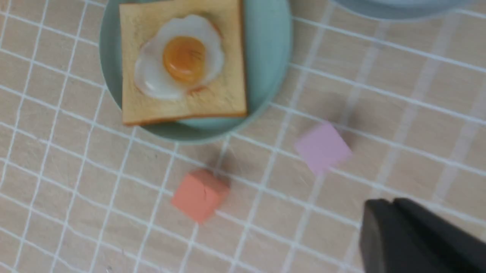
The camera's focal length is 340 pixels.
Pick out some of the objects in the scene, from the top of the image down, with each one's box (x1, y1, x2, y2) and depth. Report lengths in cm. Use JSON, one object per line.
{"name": "teal plate", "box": [99, 0, 293, 144], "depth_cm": 31.1}
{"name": "toast slice", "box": [120, 0, 247, 126], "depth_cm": 30.5}
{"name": "fried egg", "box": [134, 15, 224, 100], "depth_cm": 29.9}
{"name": "purple cube", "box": [295, 122, 352, 176], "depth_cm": 27.8}
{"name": "orange cube", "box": [171, 169, 229, 223], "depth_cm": 30.5}

